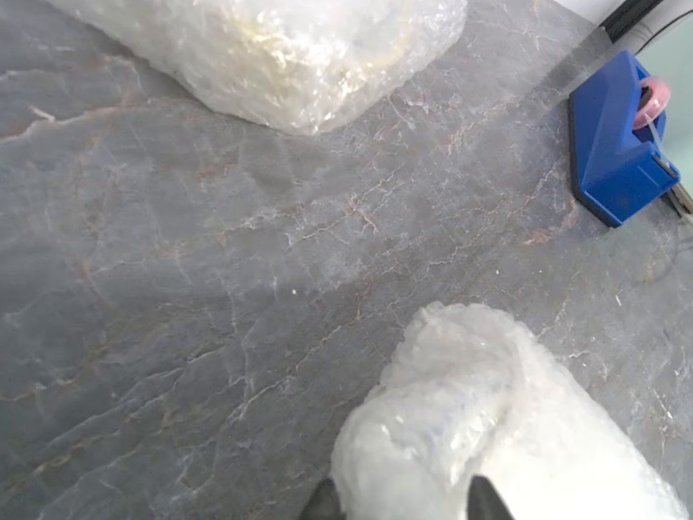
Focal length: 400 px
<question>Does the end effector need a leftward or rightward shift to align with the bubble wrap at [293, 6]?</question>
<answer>left</answer>
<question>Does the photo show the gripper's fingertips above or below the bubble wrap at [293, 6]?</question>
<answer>below</answer>
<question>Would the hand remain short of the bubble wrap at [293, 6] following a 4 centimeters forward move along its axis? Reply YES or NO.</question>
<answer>YES</answer>
